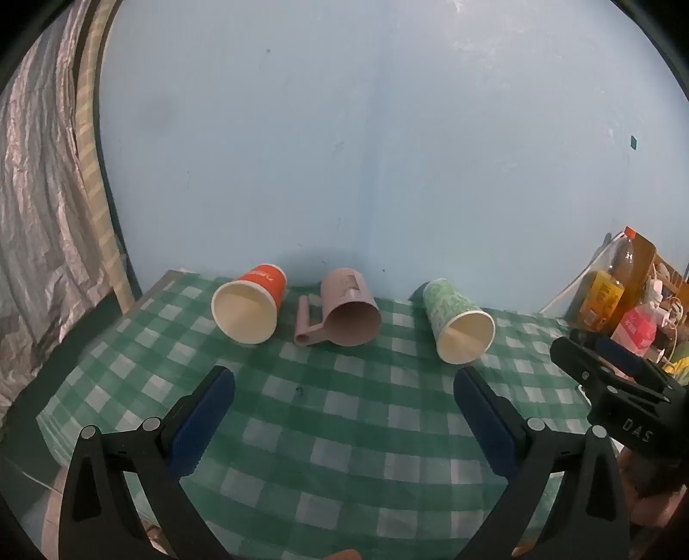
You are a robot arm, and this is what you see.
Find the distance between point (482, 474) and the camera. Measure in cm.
19.5 centimeters
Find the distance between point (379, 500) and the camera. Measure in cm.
17.7 centimeters
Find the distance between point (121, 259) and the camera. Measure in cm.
38.8 centimeters
